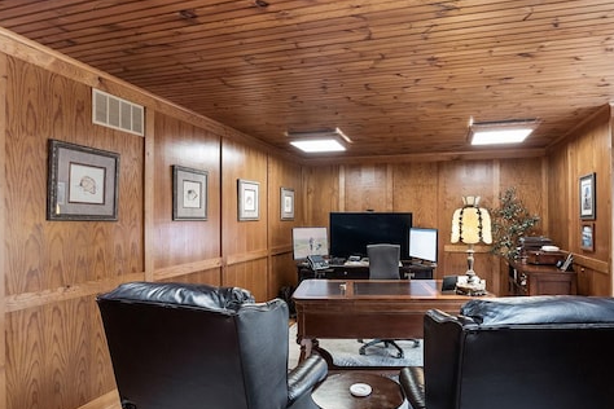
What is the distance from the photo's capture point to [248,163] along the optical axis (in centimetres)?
486

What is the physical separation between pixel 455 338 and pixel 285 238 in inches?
189

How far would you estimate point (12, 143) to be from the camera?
7.50ft

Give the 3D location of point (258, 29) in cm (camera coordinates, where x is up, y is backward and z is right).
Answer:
(99, -214, -27)

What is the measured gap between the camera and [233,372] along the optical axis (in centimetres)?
145

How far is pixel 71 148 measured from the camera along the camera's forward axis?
2591mm

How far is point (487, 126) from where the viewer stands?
12.3 feet

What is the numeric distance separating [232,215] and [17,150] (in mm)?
2340

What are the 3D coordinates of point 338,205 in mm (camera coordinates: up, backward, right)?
(-27, -6312, 582)

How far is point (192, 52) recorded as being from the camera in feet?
8.12

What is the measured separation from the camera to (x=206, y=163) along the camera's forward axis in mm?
4024

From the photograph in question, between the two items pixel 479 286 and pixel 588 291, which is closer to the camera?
pixel 479 286

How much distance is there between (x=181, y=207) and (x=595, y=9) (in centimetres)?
339

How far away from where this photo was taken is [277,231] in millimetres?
5636

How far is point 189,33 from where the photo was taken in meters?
2.22

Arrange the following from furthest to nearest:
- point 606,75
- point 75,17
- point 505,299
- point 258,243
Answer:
point 258,243, point 606,75, point 75,17, point 505,299

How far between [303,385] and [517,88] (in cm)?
282

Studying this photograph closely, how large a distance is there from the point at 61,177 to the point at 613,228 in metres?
4.47

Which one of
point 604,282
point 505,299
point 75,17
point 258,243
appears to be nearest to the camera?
point 505,299

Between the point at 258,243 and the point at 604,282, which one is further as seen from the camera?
the point at 258,243

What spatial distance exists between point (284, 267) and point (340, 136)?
8.13 feet

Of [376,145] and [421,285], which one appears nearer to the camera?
[421,285]

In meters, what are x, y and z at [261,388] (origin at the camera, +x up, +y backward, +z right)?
(-0.79, -1.51, -0.19)
